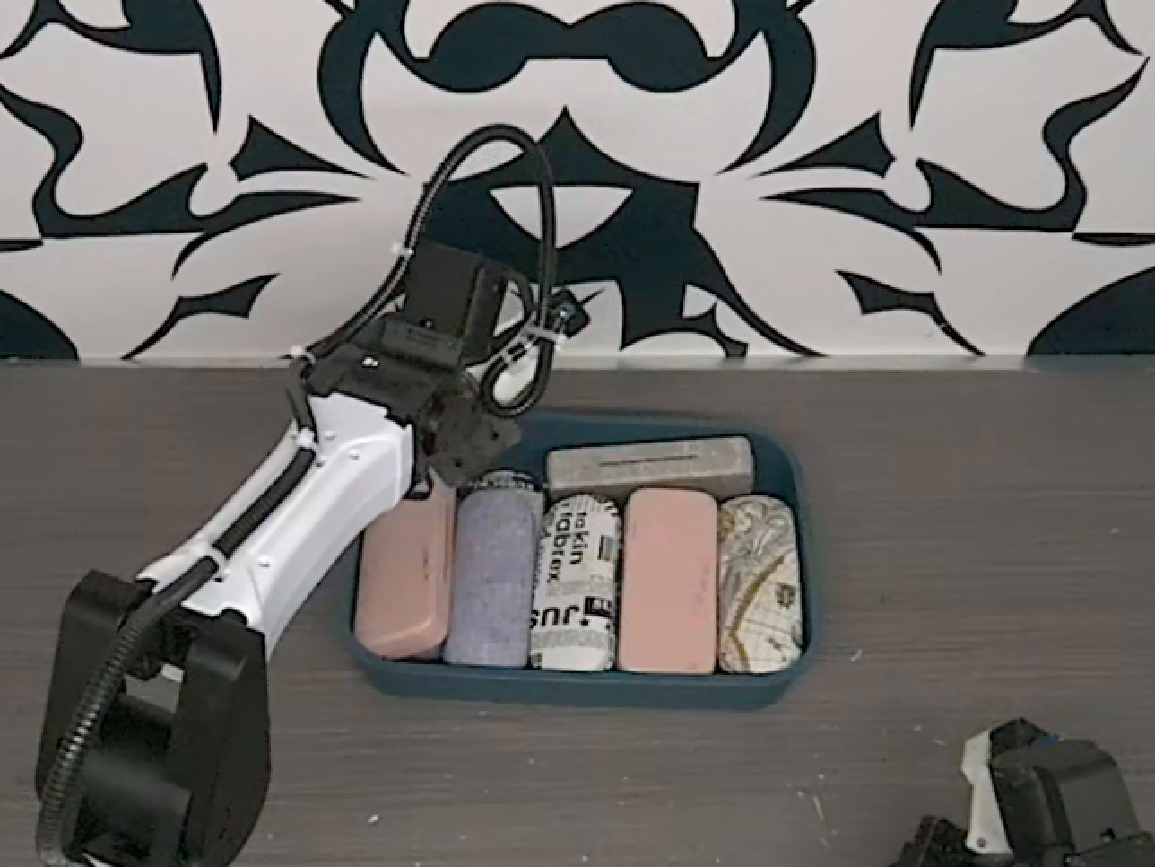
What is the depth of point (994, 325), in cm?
125.8
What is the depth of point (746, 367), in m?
1.279
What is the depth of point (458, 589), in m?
1.001
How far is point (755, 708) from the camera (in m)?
1.000
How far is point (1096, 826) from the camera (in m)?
0.691
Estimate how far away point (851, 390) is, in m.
1.262
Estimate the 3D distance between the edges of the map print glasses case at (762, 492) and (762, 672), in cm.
14.7
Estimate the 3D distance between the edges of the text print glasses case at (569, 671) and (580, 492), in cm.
14.5
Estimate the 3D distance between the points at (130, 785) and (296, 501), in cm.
15.6
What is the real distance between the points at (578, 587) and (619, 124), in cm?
37.8
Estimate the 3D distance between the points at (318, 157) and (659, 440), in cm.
36.2
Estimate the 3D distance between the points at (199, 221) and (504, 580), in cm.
41.8
